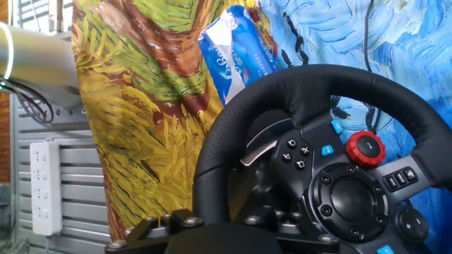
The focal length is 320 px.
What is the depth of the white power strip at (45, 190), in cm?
66.8
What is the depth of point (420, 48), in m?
0.376
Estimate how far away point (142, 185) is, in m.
0.604
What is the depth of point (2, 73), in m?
0.507
